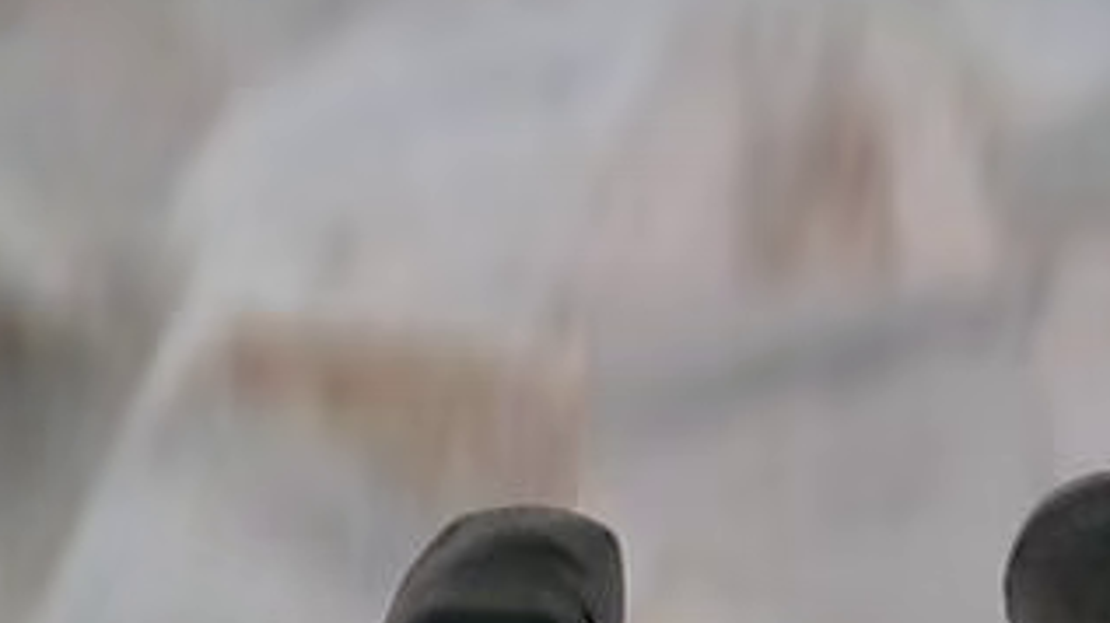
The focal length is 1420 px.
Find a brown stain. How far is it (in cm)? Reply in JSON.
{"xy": [456, 425], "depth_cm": 93.6}
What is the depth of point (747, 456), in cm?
92.7
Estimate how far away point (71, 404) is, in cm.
94.2
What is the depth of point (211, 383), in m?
0.952
